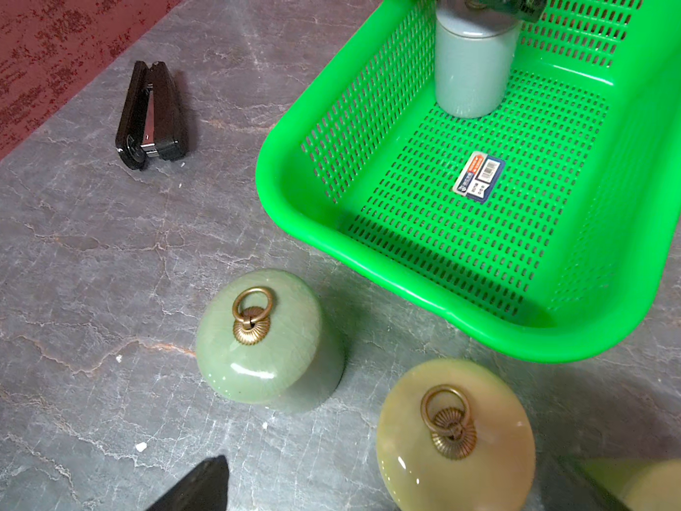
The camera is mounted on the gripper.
[request] Is the label sticker within 4.5 centimetres of the gripper's line of approach?
Options: Yes | No
[reply] No
[request] Is the green basket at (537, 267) sitting left or right of the fingertips?
Options: right | left
[reply] right
[request] Should the hand be moved left or right to match up with the greenish canister at (268, 342)?
Options: left | right
[reply] left
[request] tcp to the green basket along the approach axis, how far
Options: 12.6 centimetres | 20.5 centimetres
[reply] 20.5 centimetres
[request] How far to go forward till I'm level with the label sticker?
Options: 28.4 centimetres | 13.6 centimetres
[reply] 28.4 centimetres
